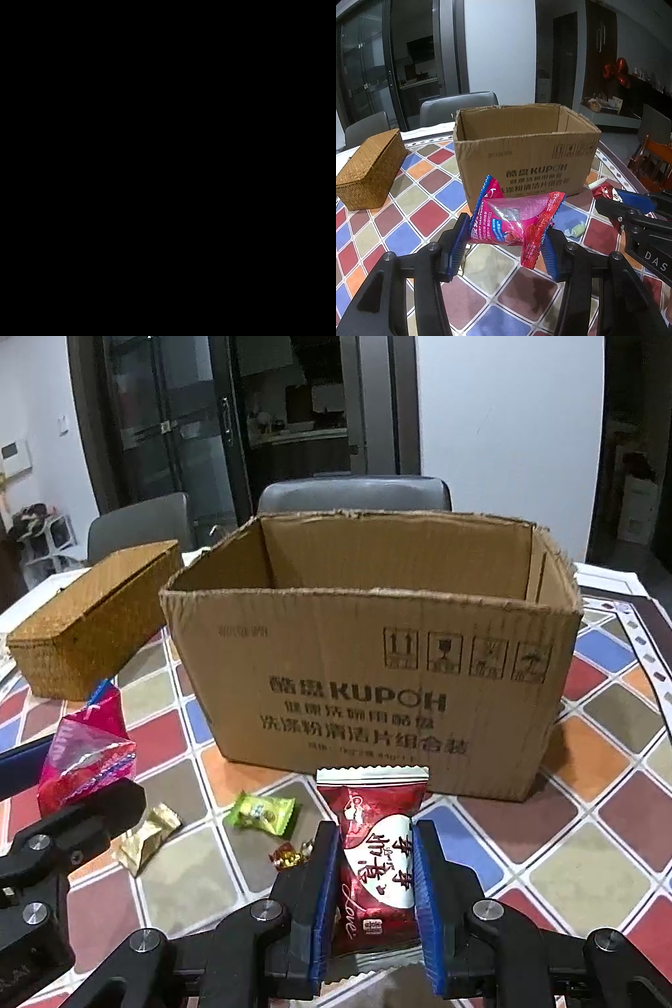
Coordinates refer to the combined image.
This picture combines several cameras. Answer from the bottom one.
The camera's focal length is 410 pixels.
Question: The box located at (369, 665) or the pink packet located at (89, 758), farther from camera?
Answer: box

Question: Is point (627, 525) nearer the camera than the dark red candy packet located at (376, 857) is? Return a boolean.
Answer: False

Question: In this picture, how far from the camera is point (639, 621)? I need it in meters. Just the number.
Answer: 0.417

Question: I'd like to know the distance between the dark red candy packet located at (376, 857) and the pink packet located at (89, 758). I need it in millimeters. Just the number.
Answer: 95

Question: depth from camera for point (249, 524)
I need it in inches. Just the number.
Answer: 12.4

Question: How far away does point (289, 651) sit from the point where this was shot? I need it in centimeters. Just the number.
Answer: 21.7

